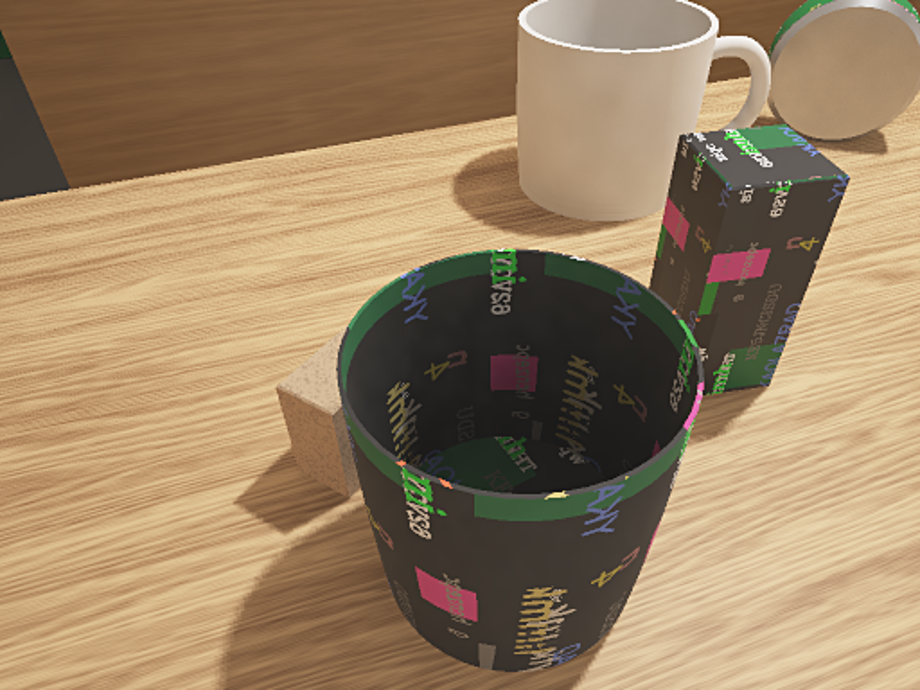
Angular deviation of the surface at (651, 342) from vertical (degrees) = 1 degree
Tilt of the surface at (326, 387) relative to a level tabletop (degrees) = 0 degrees
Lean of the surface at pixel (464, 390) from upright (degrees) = 3 degrees
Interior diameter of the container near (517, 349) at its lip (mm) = 85 mm
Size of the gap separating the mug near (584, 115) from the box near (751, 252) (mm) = 89 mm
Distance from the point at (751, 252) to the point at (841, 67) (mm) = 252 mm
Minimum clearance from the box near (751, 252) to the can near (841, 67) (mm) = 201 mm
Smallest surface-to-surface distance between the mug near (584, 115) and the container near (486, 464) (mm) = 159 mm
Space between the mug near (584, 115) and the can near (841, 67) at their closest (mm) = 52 mm
